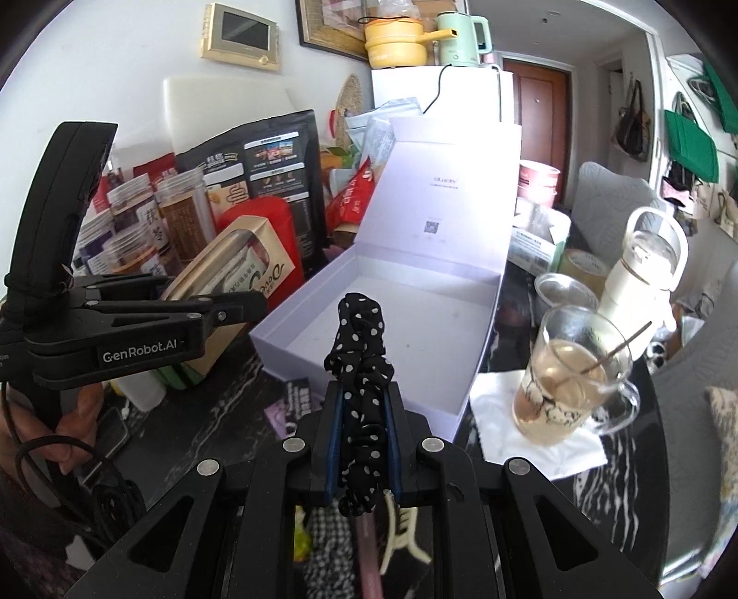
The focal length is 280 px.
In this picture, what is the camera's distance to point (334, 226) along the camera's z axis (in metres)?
0.46

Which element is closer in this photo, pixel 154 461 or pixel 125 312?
pixel 125 312

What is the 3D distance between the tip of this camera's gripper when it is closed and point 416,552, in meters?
0.14

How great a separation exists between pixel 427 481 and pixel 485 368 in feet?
0.83

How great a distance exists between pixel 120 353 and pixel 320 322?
0.982ft

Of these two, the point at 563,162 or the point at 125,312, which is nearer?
the point at 125,312

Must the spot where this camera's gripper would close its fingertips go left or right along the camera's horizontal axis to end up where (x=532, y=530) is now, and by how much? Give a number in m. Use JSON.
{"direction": "right", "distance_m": 0.037}

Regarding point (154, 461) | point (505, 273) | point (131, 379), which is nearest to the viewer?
point (154, 461)

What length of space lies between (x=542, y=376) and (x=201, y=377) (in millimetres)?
353

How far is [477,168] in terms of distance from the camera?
0.38 m

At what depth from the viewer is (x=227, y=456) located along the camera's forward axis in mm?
231

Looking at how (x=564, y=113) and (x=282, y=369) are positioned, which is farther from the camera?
(x=564, y=113)

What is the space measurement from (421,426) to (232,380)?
0.28 m

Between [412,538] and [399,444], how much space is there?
0.14 meters

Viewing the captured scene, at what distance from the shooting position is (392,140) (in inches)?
19.60

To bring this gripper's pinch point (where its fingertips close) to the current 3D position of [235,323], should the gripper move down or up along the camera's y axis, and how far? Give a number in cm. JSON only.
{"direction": "up", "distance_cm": 3.1}

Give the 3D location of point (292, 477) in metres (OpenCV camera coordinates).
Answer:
(-0.019, 0.045, 0.068)

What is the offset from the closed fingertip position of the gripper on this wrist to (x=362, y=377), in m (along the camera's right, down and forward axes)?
(-0.001, -0.011, -0.014)

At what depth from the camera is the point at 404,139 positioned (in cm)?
43.5

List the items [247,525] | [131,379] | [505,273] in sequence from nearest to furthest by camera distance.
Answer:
1. [247,525]
2. [131,379]
3. [505,273]

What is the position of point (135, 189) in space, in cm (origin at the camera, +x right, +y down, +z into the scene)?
(-25.9, -14.3, 22.2)

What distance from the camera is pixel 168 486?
19.7 cm

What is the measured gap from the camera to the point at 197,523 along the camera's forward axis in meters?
0.04

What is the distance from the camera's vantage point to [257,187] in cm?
39.0

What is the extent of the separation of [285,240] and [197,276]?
0.21 meters

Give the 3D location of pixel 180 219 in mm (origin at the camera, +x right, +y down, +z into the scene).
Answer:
(-201, -105, 254)

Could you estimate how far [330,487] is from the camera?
0.07m
